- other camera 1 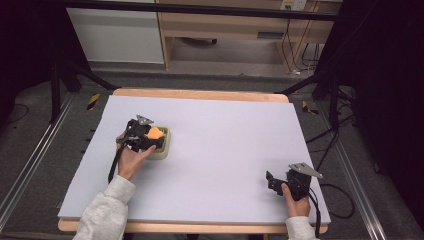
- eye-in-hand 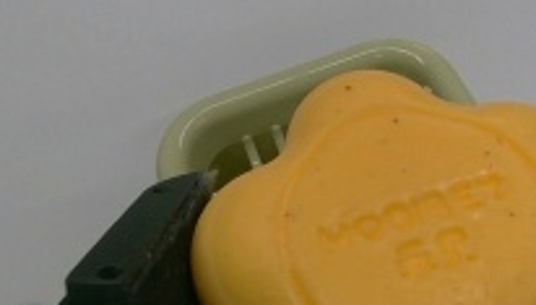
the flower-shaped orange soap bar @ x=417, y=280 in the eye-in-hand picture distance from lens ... 7 cm
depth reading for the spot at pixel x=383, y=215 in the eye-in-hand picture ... 7 cm
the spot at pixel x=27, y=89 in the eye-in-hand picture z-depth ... 21 cm
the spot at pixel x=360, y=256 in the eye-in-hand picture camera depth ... 7 cm
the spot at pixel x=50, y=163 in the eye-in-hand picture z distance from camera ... 20 cm
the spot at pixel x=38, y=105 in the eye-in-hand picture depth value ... 21 cm
